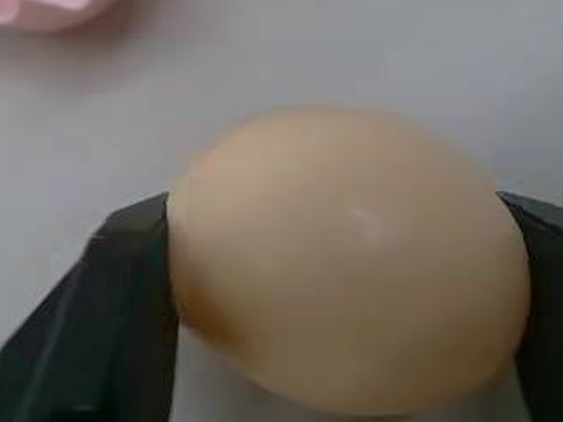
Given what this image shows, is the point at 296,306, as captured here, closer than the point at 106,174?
Yes

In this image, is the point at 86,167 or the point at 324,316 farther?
the point at 86,167

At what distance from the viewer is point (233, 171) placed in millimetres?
82

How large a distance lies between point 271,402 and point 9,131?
6.4 cm

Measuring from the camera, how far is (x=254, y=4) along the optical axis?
12.6cm

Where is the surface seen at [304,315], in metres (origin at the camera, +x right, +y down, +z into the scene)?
(0.003, 0.012, 0.077)

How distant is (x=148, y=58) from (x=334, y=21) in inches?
1.35

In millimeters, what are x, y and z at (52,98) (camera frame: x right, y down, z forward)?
(-40, -20, 119)

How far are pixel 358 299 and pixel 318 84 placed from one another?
0.05 m

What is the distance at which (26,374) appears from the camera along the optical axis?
66mm

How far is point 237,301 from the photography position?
0.08 m

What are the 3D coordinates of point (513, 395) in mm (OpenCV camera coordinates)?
(30, 24, 90)

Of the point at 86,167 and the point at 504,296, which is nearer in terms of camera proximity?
the point at 504,296

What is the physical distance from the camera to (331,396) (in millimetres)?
81

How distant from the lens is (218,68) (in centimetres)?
12.0

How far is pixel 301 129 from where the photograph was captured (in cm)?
8.4

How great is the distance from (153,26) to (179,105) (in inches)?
0.73

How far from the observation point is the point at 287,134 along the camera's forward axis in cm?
8.4

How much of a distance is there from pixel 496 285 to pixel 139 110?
67mm

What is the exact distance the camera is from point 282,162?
3.18 inches
